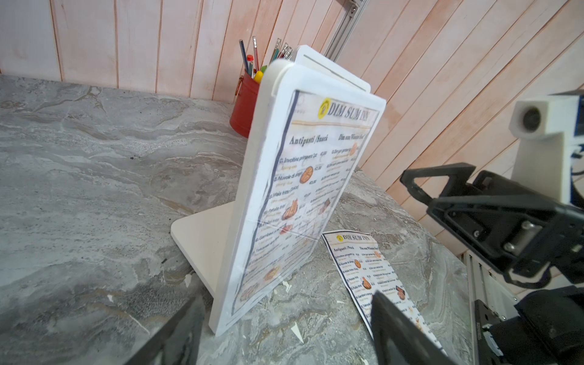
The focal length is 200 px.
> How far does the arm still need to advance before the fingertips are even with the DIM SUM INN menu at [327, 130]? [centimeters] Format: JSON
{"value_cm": 7.9}
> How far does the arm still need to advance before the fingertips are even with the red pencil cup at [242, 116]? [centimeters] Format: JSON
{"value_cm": 40.5}
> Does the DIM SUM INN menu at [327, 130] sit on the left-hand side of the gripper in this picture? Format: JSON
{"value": false}
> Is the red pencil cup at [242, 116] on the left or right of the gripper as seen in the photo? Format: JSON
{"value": "left"}
